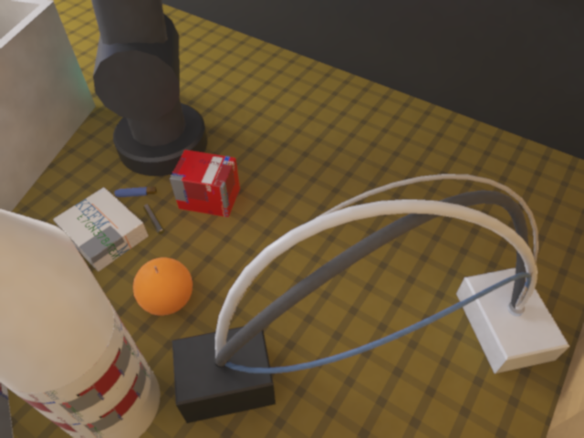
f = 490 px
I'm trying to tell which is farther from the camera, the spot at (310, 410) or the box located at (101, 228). The box located at (101, 228)
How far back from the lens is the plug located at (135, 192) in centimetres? 64.1 cm
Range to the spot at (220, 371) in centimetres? 43.9 cm
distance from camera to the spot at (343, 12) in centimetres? 74.4 cm
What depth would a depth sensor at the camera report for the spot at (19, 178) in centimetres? 63.7 cm
